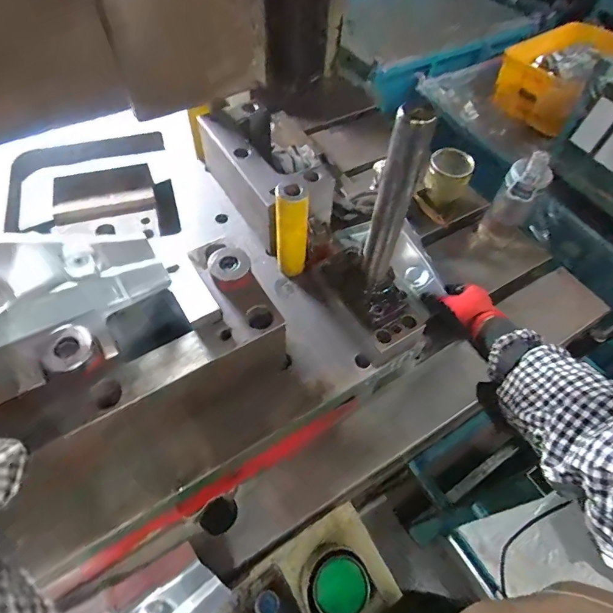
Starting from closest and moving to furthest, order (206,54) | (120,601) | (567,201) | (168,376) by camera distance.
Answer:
1. (206,54)
2. (168,376)
3. (120,601)
4. (567,201)

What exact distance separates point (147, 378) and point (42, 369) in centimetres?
8.5

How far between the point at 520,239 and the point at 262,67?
0.572 meters

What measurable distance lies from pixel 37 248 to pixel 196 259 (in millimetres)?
150

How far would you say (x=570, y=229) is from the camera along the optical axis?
157.0 cm

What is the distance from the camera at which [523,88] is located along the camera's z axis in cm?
169.2

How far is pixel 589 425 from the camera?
371 mm

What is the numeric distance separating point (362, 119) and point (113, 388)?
761mm

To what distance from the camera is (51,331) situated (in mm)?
377

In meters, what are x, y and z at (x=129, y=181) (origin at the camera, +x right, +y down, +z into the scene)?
(-0.339, -0.239, 0.804)

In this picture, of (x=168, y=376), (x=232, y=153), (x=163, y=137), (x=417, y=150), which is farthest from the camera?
(x=163, y=137)

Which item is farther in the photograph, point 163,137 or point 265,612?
point 163,137

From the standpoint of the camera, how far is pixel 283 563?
534mm

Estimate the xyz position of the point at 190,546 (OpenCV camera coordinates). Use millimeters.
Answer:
(-136, 282, 498)

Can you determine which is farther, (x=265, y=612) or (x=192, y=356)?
(x=265, y=612)

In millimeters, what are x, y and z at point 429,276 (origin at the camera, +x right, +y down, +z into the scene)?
(197, -48, 668)

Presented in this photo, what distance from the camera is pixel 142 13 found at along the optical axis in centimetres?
20.9

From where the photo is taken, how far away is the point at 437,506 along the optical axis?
998 millimetres

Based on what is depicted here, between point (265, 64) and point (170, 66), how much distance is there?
28.4cm

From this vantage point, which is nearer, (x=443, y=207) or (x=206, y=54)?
(x=206, y=54)

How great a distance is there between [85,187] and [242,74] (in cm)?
64.6

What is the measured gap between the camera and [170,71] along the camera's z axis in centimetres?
23.4

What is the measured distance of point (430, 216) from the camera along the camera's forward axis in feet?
2.597
